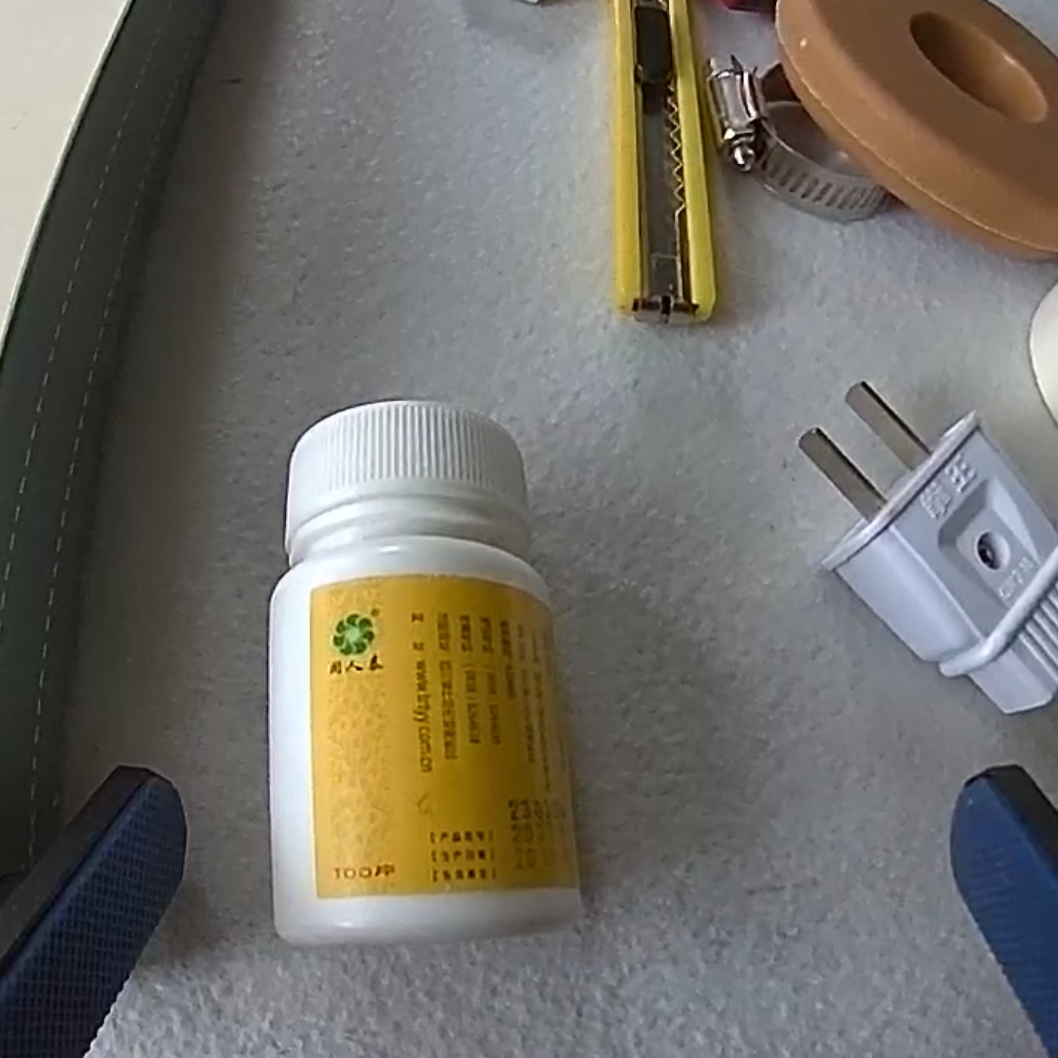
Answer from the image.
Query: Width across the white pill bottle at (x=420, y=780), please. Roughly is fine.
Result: 31 mm
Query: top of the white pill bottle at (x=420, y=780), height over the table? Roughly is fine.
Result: 37 mm
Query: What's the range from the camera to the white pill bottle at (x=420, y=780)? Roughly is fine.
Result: 87 mm
